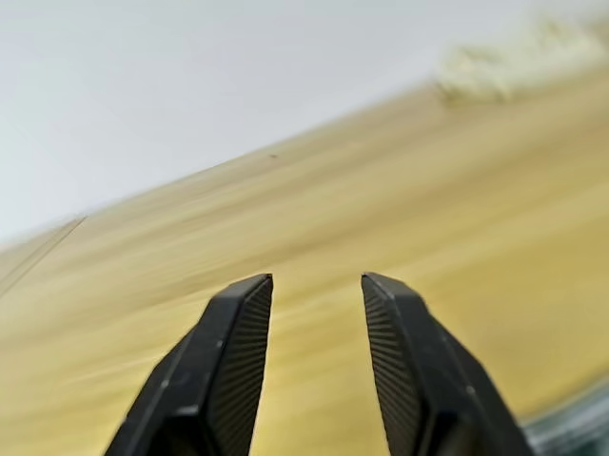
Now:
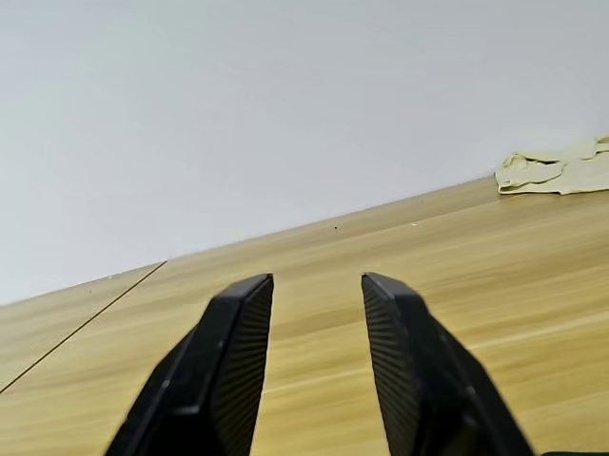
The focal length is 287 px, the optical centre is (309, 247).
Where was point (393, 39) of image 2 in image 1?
out of view
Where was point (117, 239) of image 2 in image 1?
[20, 196]
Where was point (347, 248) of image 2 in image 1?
[284, 179]
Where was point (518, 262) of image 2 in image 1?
[452, 175]
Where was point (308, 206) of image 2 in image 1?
[241, 134]
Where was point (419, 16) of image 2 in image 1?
out of view
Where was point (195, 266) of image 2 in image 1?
[119, 217]
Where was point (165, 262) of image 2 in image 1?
[84, 218]
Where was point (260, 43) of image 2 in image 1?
out of view
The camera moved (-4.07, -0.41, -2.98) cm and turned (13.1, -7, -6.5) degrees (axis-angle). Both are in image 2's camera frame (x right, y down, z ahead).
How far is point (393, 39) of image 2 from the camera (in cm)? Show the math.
Same point in image 1: out of view, so can't triangulate
Depth ≈ 50.8 cm
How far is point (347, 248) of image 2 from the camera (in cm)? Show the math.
Same point in image 1: (284, 179)
Lens distortion: small
With the camera's turn undone = (284, 179) rotated by (-13.1, 7, 6.5) degrees = (323, 246)
Parallax in x = 323 − 347 = -24 px
Pixels from centre = 323 − 309 = 14 px
Depth = (focal length × move right − pixels from centre × move ahead) / parallax = (287 × (-4.07) − 14 × (-2.98)) / (-24) = (-1168.09 − (-41.72)) / (-24) = -1126.37 / (-24) = 46.9 cm
